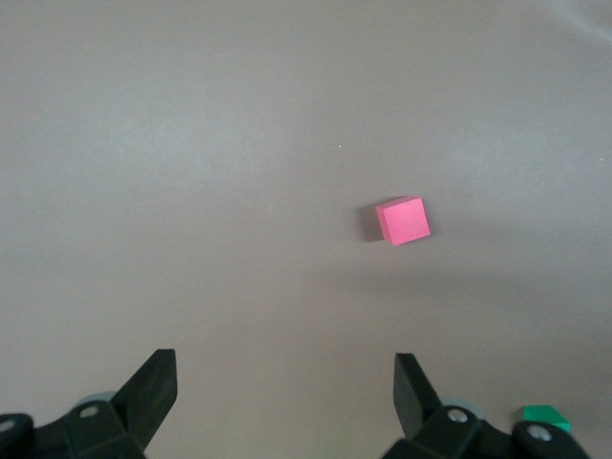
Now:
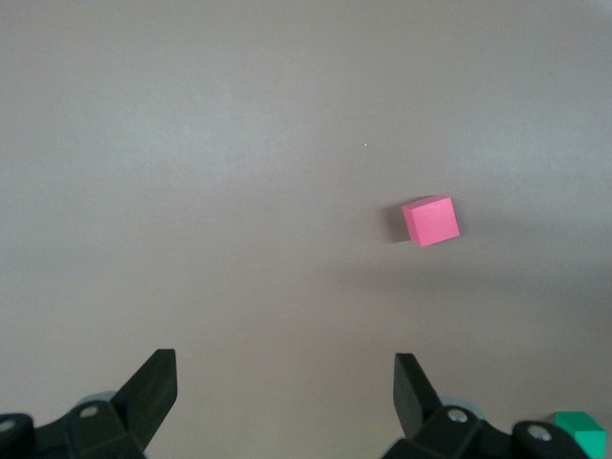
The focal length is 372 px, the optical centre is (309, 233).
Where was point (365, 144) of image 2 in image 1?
[339, 146]
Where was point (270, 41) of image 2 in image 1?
[245, 43]
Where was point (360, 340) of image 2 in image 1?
[335, 339]
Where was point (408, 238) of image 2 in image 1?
[381, 238]
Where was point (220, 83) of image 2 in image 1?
[196, 84]
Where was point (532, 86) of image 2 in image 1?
[498, 91]
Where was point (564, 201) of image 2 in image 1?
[530, 202]
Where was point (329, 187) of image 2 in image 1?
[304, 188]
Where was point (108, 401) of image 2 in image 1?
on the gripper
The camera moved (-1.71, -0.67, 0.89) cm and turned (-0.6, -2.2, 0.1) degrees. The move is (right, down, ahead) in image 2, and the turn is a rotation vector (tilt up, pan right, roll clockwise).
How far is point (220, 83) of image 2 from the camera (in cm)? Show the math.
Same point in image 1: (196, 84)
Lens distortion: small
Corrected for the turn = (196, 84) rotated by (0.6, 2.2, -0.1) degrees = (211, 81)
Disparity in x = 211 - 220 = -9 px, too small to triangulate
Depth by eye: about 57.7 cm
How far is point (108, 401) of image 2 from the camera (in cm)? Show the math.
Same point in image 1: it moves with the camera, so can't triangulate
Depth by eye: about 11.6 cm
